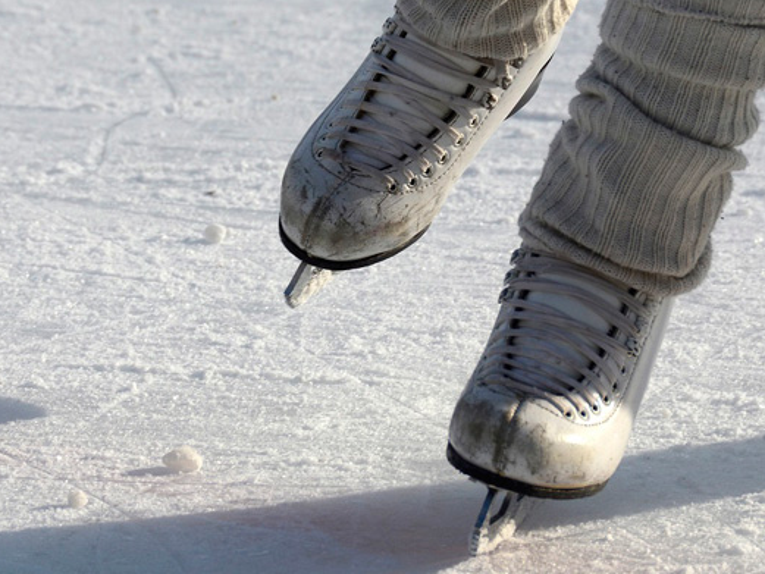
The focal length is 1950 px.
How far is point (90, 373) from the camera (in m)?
1.370
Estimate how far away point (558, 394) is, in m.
1.150
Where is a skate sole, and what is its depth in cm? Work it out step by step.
Position in the image: (517, 483)
Opposite edges: (450, 463), (596, 493)
Apparent span = sqrt((596 - 450)**2 + (493 - 463)**2) = 149 px
Actual span ~ 8.7 cm
Distance from the camera = focal length * actual span / apparent span = 1950 * 8.7 / 149 = 113.9 cm
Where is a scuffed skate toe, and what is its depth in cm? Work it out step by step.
Position in the image: (524, 447)
Opposite edges: (452, 419), (608, 479)
Apparent span = sqrt((608 - 452)**2 + (479 - 419)**2) = 167 px
Actual span ~ 9.7 cm
Distance from the camera = focal length * actual span / apparent span = 1950 * 9.7 / 167 = 113.3 cm
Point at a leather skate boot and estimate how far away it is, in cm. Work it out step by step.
Position in the image: (395, 146)
Opposite edges: (292, 251), (554, 37)
Apparent span = sqrt((554 - 292)**2 + (251 - 37)**2) = 338 px
Actual span ~ 22.2 cm
Distance from the camera = focal length * actual span / apparent span = 1950 * 22.2 / 338 = 128.1 cm
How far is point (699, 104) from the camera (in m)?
1.148
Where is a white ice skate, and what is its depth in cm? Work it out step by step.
Position in the image: (554, 389)
Opposite edges: (480, 551), (604, 278)
Apparent span = sqrt((604 - 480)**2 + (551 - 278)**2) = 300 px
Actual span ~ 17.9 cm
Distance from the camera = focal length * actual span / apparent span = 1950 * 17.9 / 300 = 116.3 cm
